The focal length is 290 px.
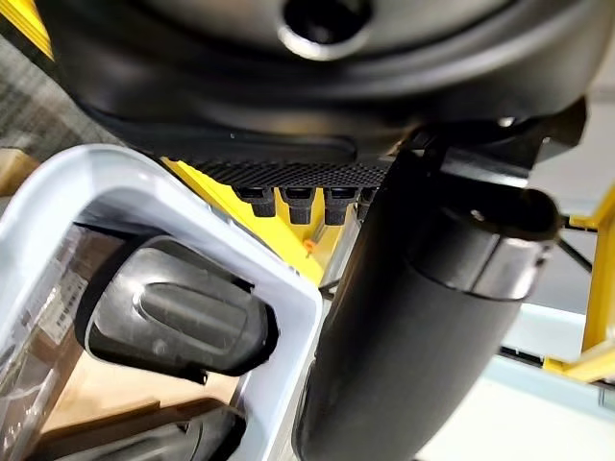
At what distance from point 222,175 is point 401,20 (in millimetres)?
70

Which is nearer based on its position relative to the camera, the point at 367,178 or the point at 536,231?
the point at 536,231

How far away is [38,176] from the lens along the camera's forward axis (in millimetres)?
191

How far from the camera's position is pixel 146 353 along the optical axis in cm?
30.7

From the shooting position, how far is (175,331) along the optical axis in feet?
1.07

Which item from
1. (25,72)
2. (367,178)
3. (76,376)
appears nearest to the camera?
(367,178)

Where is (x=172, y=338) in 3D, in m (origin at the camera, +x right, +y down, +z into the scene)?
(-0.167, 0.108, 0.325)

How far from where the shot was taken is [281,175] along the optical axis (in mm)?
95

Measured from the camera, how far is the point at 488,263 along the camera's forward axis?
1.89 inches

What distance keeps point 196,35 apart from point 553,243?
6.5 centimetres

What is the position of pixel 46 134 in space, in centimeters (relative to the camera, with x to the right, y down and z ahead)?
(-47.1, -18.4, 49.1)

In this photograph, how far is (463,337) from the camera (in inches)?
2.11

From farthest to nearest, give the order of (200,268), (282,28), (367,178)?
(200,268) > (367,178) > (282,28)

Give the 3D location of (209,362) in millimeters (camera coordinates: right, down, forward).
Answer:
(-144, 156, 374)

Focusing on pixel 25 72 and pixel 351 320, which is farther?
pixel 25 72

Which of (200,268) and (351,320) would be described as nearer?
(351,320)

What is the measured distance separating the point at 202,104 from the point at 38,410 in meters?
0.34

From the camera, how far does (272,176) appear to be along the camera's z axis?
0.10 m

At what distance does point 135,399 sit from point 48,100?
0.52 meters

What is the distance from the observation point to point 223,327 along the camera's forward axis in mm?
375

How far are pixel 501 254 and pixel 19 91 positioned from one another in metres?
0.69

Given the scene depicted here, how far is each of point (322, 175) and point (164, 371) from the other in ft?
1.11

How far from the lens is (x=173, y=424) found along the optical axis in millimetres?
329
